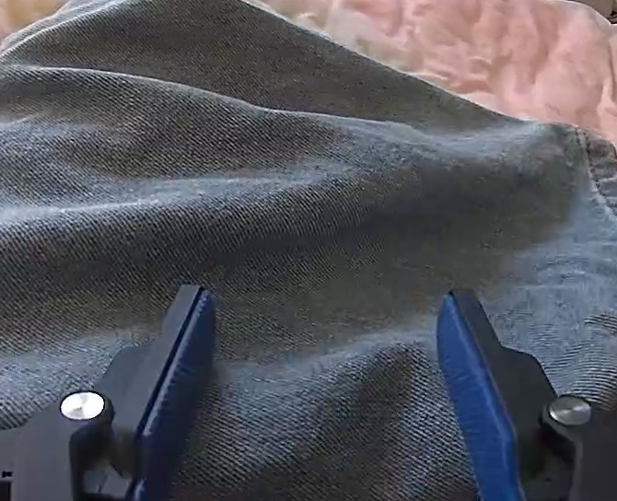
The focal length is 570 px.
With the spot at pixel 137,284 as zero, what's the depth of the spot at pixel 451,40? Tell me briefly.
It's 313 mm farther away.
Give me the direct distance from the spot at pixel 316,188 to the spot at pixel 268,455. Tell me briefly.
Looks like 73 mm.
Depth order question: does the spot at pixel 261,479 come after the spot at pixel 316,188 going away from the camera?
No.
